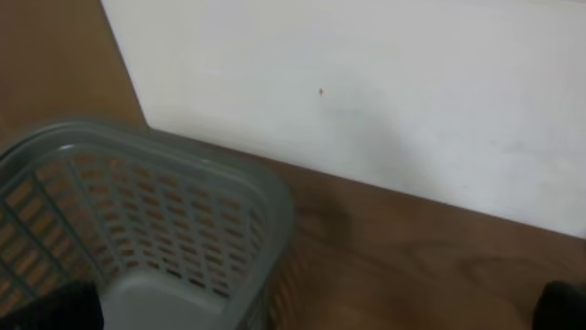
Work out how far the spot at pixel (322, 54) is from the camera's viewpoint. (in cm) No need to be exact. 61 cm
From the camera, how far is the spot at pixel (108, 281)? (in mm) 605 mm
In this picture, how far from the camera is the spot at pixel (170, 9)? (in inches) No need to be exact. 26 in
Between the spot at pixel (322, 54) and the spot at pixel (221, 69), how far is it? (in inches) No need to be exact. 7 in
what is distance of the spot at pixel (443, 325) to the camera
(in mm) 589 mm
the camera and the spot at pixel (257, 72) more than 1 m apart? no
